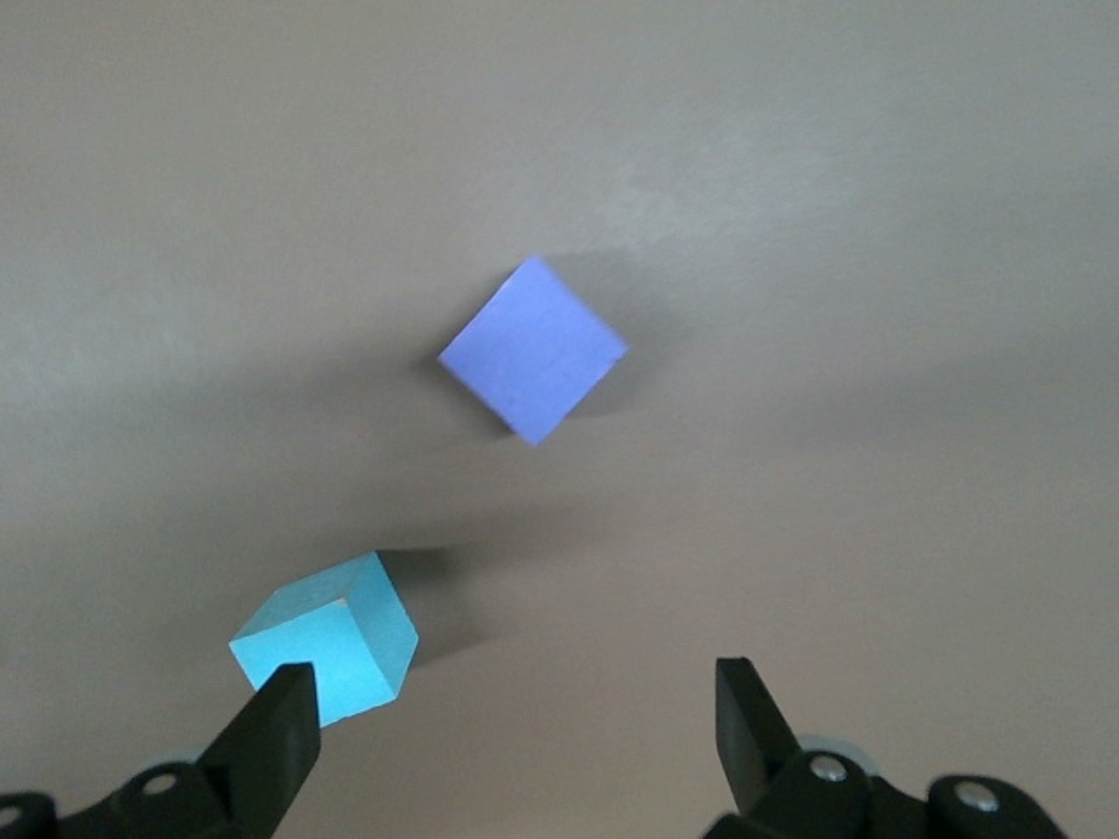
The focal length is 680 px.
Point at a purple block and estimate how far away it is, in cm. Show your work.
Pixel: (534, 350)
Edges: (485, 404), (581, 300)
Size in pixels = sqrt((581 - 485)^2 + (404 - 300)^2) = 142 px
Real size: about 6.2 cm
Depth = focal length * real size / size in pixels = 680 * 6.2 / 142 = 29.7 cm
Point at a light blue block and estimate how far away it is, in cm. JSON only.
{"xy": [334, 638], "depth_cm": 31.5}
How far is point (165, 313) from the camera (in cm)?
34.4
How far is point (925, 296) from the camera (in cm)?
34.6
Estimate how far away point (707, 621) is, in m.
0.38
